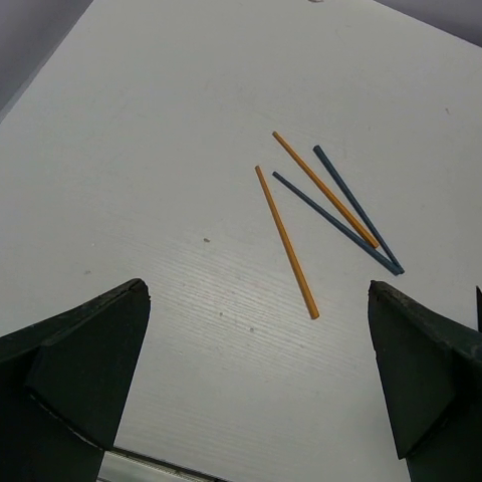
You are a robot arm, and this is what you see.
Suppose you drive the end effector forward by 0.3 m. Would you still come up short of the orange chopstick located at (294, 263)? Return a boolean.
false
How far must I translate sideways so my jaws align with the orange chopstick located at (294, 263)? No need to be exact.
Best guess: 3 cm right.
